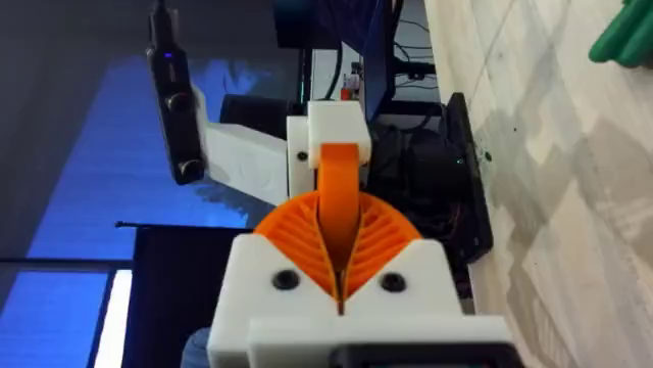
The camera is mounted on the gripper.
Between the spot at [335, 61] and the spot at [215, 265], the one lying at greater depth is the spot at [335, 61].
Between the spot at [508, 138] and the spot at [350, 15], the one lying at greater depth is the spot at [350, 15].
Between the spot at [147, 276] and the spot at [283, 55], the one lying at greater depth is the spot at [283, 55].
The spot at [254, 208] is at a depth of 2.44 m.
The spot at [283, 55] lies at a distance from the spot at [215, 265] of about 1.71 m.
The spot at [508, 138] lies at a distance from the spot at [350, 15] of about 0.83 m.
